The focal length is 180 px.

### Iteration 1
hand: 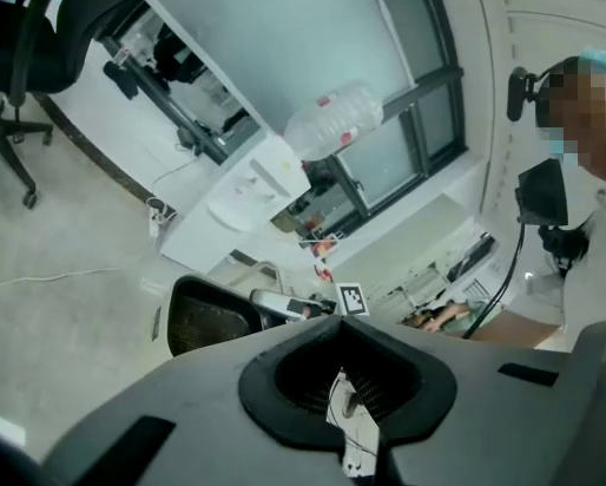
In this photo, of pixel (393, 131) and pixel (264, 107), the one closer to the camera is pixel (264, 107).
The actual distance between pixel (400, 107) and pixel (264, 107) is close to 103.3 centimetres.

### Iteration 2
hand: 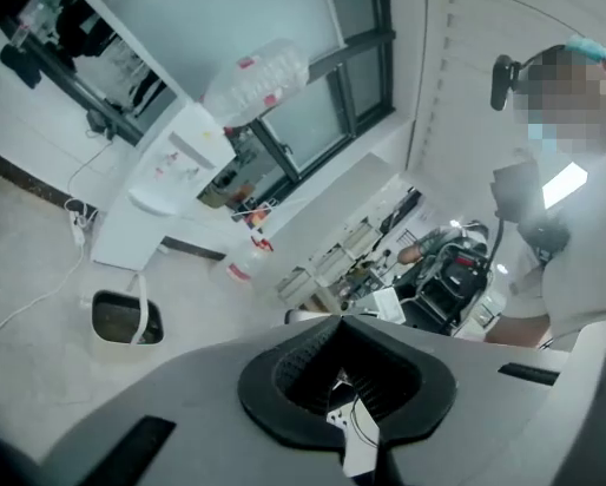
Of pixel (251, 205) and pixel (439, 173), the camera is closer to pixel (251, 205).
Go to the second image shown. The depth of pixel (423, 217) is 649.8 centimetres.
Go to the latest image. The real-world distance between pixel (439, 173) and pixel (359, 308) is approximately 299.2 centimetres.
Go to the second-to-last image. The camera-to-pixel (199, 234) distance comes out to 84.2 centimetres.
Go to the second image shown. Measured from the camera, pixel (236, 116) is 63.7 centimetres away.
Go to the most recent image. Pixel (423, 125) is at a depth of 168.8 centimetres.
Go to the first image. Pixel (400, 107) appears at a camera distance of 103.0 centimetres.
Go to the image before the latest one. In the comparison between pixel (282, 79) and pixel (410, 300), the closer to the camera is pixel (282, 79).
